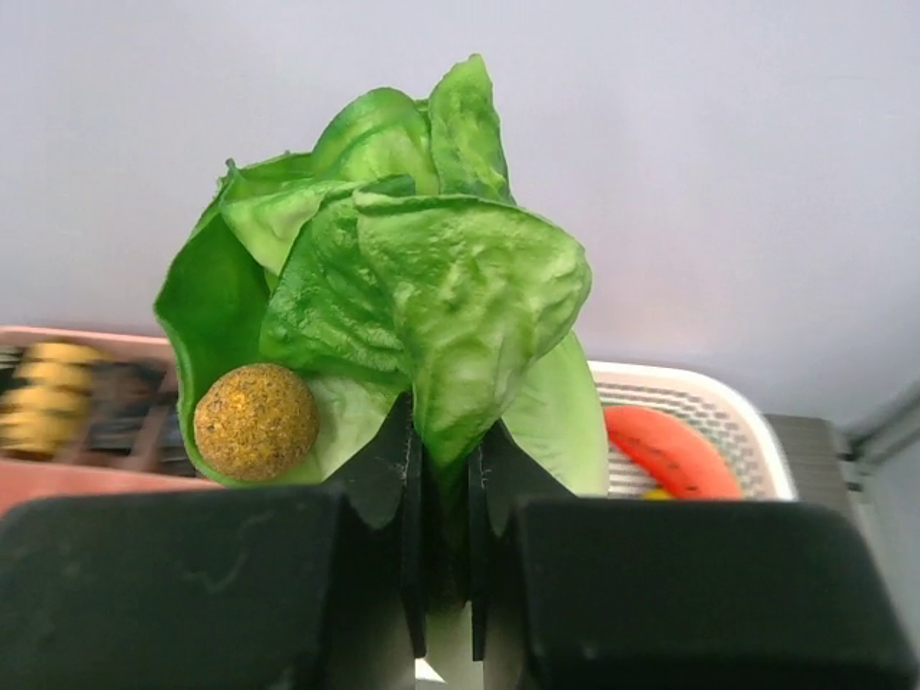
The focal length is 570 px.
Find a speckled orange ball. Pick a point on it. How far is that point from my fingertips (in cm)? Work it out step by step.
Where the fingertips would meet: at (451, 412), depth ≈ 14.9 cm
Speckled orange ball: at (256, 420), depth ≈ 12.3 cm
Forward = object depth - fingertip depth = 12.3 - 14.9 = -2.6 cm
Right of the fingertips ≈ -4.2 cm
Down from the fingertips ≈ -0.1 cm
Straight-line distance = √(forward² + right² + down²) = √((-2.6)² + (-4.2)² + (-0.1)²) = 4.9 cm
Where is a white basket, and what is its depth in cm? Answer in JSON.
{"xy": [716, 410], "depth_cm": 47.2}
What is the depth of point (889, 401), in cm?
50.4
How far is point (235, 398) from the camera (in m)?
0.124
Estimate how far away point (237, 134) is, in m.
0.334
